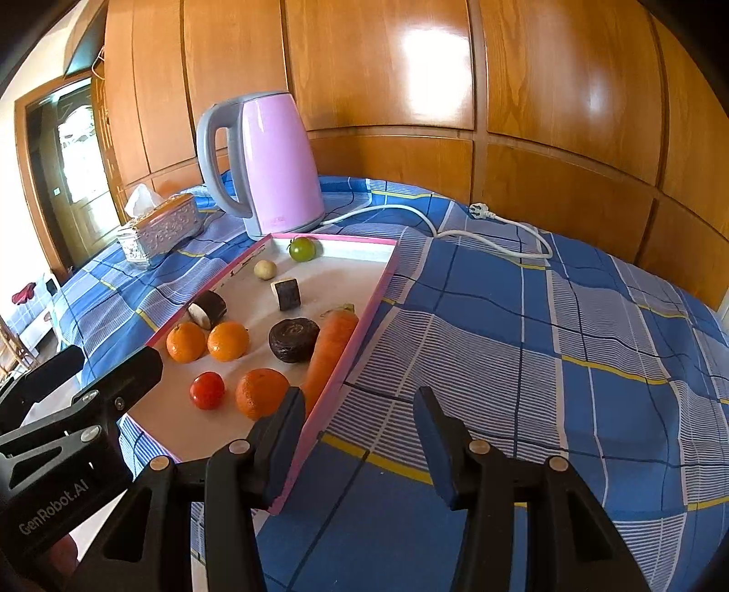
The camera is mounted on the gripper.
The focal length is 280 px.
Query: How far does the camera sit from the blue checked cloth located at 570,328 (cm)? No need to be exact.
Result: 24 cm.
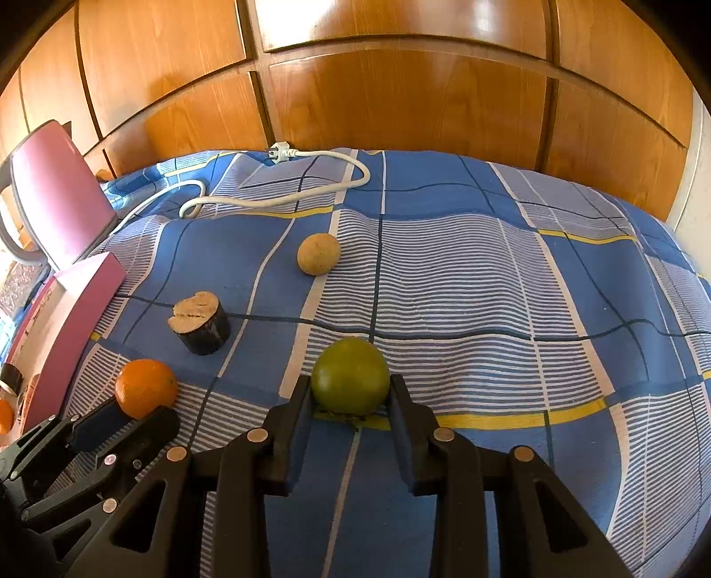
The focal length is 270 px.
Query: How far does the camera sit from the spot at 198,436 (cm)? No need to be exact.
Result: 11 cm.
